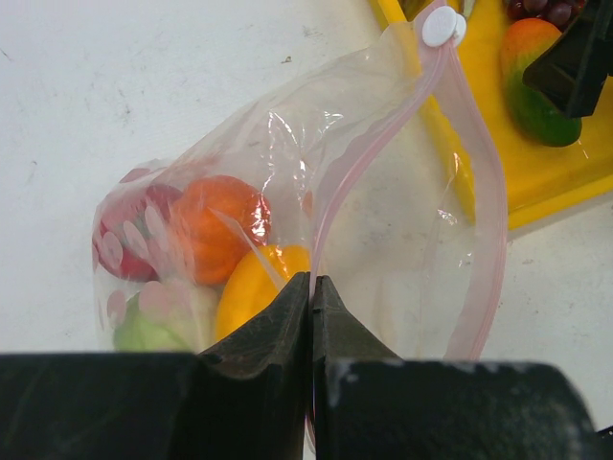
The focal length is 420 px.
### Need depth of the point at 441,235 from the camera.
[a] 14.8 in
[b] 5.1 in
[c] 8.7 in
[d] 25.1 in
a

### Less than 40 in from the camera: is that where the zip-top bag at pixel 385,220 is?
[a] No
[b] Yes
b

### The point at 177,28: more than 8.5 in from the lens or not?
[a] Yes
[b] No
a

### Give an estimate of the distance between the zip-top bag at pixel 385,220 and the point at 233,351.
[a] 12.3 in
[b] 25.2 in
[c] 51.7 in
a

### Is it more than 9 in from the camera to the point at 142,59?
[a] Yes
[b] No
a

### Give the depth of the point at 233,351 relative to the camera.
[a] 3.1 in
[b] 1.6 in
a

